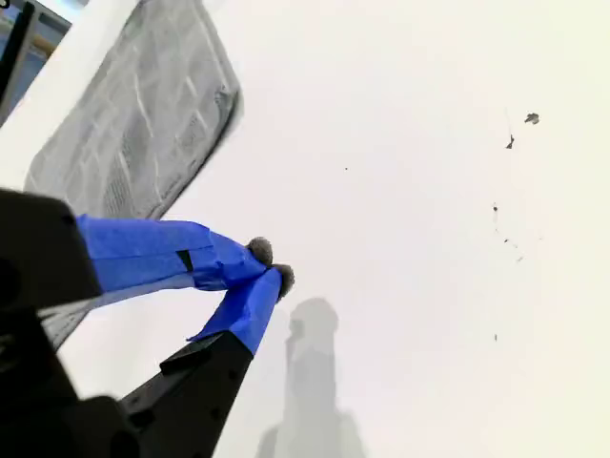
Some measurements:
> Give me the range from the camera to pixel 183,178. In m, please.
0.262 m
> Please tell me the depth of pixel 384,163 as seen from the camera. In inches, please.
6.2 in
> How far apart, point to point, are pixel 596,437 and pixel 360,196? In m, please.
0.099 m
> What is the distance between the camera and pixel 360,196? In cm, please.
16.0 cm
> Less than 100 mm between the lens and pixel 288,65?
nope
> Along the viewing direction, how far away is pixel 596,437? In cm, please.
9.1 cm
